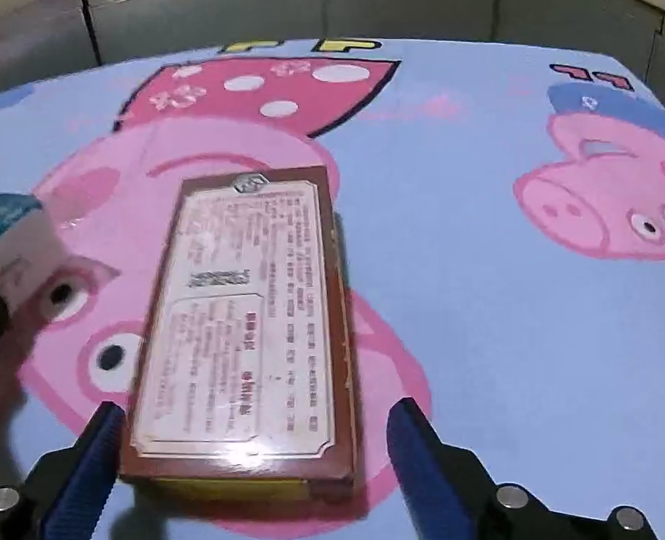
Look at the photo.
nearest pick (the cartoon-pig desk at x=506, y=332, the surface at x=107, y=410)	The surface at x=107, y=410
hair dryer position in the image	Not in this picture
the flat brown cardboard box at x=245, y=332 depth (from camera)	12.1 cm
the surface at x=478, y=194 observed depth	20.1 cm
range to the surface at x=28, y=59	54.7 cm
